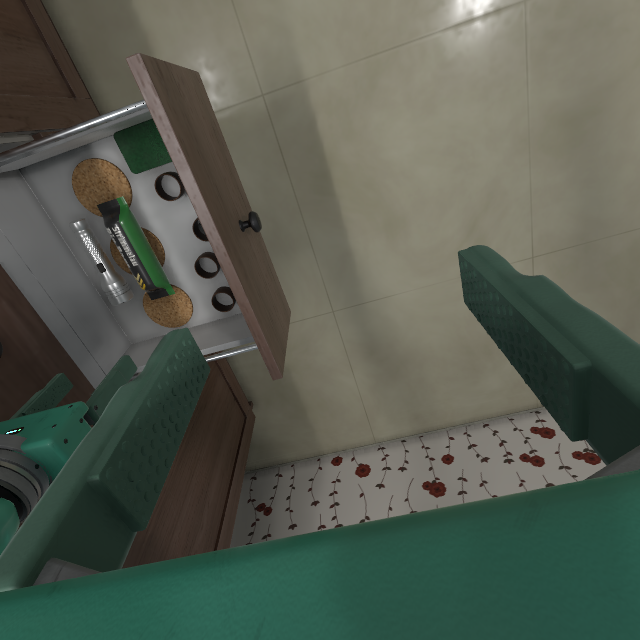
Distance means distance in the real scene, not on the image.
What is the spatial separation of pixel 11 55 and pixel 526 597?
945 millimetres

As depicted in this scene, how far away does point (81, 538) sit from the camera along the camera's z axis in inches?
3.26

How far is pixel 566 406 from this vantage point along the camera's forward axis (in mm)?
81

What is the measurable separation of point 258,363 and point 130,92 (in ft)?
2.66

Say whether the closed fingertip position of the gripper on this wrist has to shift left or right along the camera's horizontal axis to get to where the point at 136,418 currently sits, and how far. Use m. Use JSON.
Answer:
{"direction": "left", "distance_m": 0.053}

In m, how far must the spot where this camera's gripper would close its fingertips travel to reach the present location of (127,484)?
0.08

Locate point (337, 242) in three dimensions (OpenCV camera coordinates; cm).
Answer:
(4.9, -21.8, 106.1)

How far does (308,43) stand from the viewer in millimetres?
840

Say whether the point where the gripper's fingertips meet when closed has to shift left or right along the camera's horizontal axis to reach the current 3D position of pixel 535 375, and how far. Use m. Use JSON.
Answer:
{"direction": "right", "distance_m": 0.051}

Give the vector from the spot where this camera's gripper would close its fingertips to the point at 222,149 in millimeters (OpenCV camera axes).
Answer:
(-162, -280, 477)

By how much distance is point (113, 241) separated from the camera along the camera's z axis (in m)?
0.70

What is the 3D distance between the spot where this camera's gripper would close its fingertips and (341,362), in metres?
1.13

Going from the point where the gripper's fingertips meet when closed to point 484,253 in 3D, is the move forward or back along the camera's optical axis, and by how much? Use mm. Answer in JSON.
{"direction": "back", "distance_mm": 22}

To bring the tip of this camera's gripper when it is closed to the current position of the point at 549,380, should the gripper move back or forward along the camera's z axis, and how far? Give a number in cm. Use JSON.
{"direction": "back", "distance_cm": 6.2}

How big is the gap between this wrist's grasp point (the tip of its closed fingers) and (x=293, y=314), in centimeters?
102.9

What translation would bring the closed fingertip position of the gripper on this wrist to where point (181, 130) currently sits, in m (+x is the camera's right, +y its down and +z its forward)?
(-0.172, -0.231, 0.318)

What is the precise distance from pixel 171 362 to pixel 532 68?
1087 millimetres

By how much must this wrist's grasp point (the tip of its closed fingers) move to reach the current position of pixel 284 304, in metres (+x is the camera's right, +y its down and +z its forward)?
(-0.074, -0.030, 0.626)

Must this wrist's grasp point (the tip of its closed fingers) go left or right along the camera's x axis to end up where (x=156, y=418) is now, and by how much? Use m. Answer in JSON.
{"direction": "left", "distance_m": 0.051}

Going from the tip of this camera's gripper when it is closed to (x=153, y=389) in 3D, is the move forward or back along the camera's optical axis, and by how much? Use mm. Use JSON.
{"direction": "back", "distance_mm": 30}
